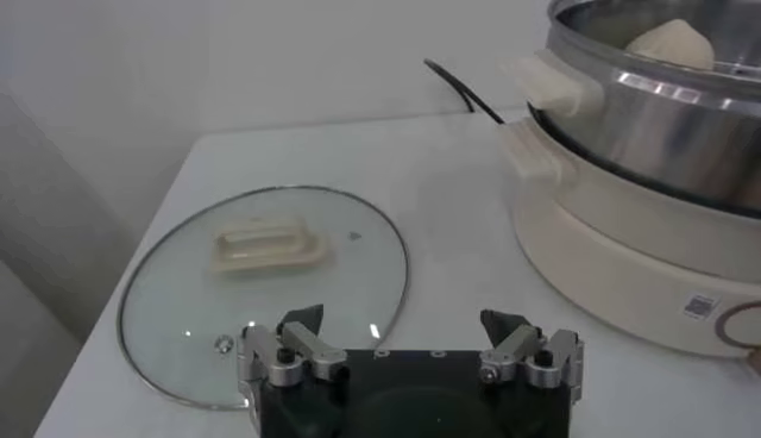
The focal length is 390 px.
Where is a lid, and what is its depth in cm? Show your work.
Pixel: (188, 305)
Edge pixels: (125, 354), (394, 229)
Span in pixels = sqrt((394 - 125)^2 + (354 - 229)^2) = 297 px
Real span: about 28.3 cm
Distance = focal length * real span / span in pixels = 390 * 28.3 / 297 = 37.2 cm
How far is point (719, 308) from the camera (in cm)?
29.0
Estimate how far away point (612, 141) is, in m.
0.273
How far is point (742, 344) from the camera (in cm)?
30.6
